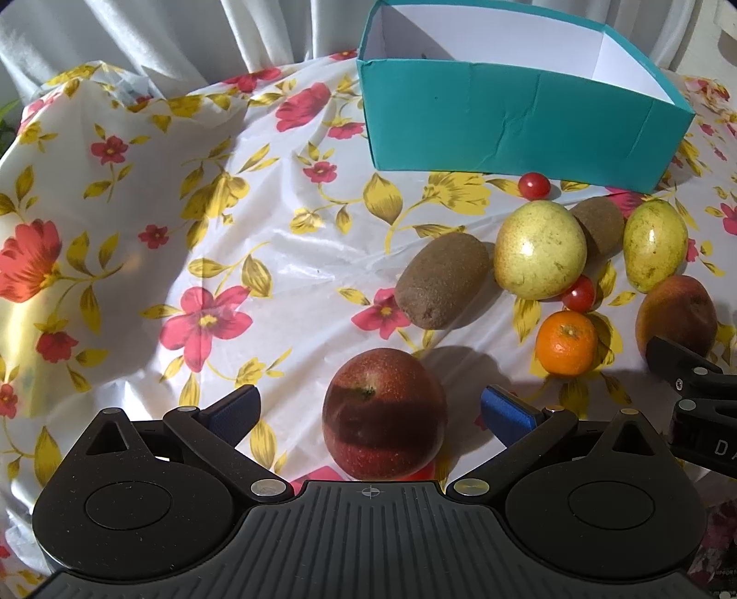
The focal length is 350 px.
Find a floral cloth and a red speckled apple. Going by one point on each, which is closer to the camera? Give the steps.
Floral cloth: pixel (208, 242), depth ≈ 27.7 cm
Red speckled apple: pixel (385, 413), depth ≈ 14.6 cm
Compare the depths: 14.6 < 27.7
Closer: red speckled apple
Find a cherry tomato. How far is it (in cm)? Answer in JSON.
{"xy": [533, 185], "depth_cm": 24.1}
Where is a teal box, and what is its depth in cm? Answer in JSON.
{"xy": [472, 86], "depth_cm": 19.5}
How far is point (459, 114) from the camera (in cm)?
22.0
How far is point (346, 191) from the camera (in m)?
0.281
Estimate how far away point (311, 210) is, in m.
0.274
